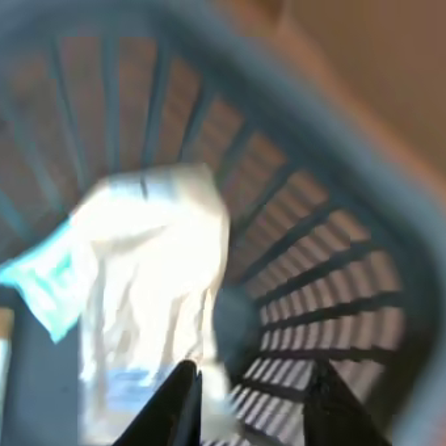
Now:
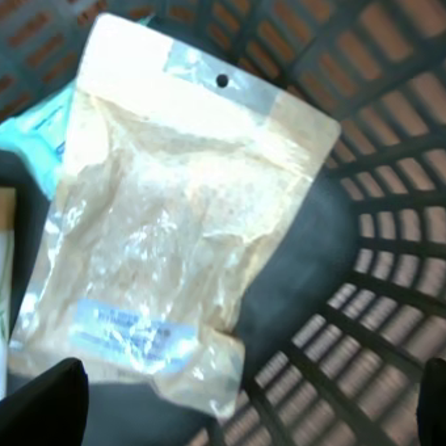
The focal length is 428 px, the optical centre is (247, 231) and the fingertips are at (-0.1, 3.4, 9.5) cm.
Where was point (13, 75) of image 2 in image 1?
[13, 227]
